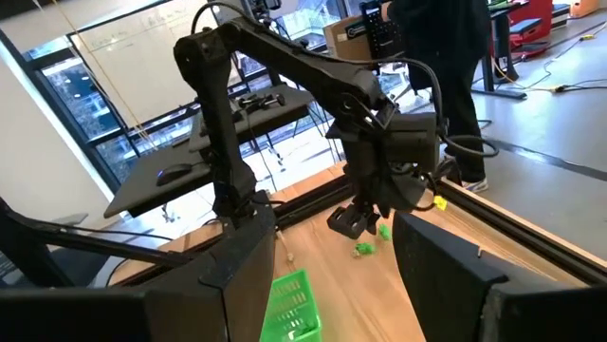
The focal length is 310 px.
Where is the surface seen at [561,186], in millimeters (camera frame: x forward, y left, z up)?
(1719, -1420, -90)

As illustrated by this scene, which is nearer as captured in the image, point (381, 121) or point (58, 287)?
point (381, 121)

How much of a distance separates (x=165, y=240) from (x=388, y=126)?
2.400 ft

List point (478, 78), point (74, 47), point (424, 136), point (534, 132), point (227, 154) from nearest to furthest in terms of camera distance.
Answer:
point (424, 136)
point (227, 154)
point (534, 132)
point (74, 47)
point (478, 78)

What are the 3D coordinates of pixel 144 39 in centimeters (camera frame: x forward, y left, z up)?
(270.7, 146.6, 116.6)

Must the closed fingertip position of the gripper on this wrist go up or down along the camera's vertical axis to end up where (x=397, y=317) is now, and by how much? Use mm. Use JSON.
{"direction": "down", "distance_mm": 175}

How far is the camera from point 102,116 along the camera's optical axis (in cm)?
310.2

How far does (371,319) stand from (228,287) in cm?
40.8

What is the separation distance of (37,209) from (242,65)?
2397 millimetres

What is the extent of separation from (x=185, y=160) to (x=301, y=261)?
0.759 m

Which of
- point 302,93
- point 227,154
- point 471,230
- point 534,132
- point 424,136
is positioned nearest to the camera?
point 424,136

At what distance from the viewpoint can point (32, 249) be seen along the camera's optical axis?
1.748 feet

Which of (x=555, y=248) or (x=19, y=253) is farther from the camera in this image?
(x=19, y=253)

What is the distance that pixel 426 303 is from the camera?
8.2 centimetres

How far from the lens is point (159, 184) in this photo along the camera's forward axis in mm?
1003

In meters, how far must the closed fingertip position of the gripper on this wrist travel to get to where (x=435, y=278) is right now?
0.040

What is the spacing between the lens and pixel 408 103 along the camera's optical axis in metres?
3.474

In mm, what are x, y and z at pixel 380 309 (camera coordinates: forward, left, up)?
(424, -98, -191)

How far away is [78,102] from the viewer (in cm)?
301.1

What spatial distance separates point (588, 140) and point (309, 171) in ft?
6.685

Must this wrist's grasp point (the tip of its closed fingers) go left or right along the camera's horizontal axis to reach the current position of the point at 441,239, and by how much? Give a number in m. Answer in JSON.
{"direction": "right", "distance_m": 0.024}

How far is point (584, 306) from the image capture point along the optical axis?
40mm

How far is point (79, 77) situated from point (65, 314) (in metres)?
3.747

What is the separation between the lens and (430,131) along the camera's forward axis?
0.376 metres

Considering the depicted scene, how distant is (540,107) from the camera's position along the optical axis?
2.549 m

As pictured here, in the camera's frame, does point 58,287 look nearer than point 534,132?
Yes

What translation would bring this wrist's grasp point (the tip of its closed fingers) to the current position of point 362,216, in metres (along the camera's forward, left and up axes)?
(0.356, -0.070, -0.050)
